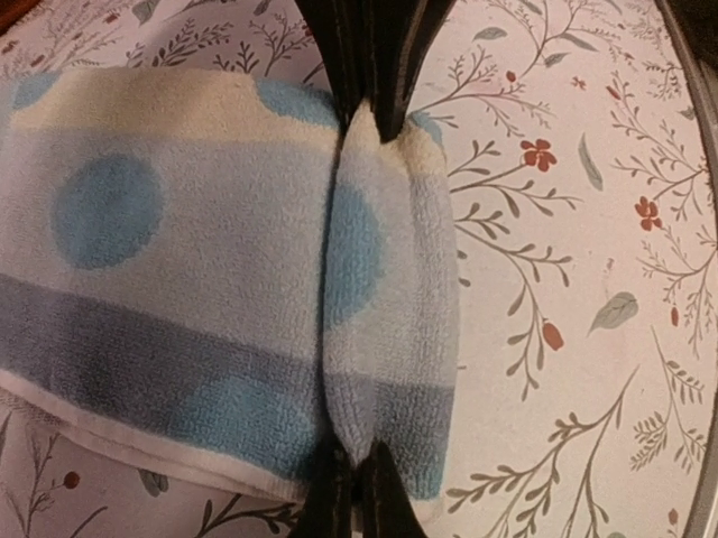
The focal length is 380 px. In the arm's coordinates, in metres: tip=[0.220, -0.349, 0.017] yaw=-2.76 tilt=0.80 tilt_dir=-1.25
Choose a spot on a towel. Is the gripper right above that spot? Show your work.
Towel: pixel (228, 271)
Spot straight below the gripper: (354, 451)
Gap right in the image: about -0.037 m
Gap up in the image: about 0.051 m
Image right, in the arm's axes = (cos(yaw), sin(yaw)) = (cos(-2.76), sin(-2.76)) = (-0.928, -0.372)
Image up, in the arm's axes = (-sin(yaw), cos(yaw)) = (0.372, -0.928)
Move = gap right * image right + gap up * image up = -0.037 * (-0.928, -0.372) + 0.051 * (0.372, -0.928) = (0.053, -0.034) m
New position = tip + move = (0.220, -0.349) + (0.053, -0.034) = (0.273, -0.383) m
Distance to move = sqrt(0.053^2 + (-0.034)^2) = 0.063 m
Lined up (within 0.02 m)? 0.063 >= 0.02, so no
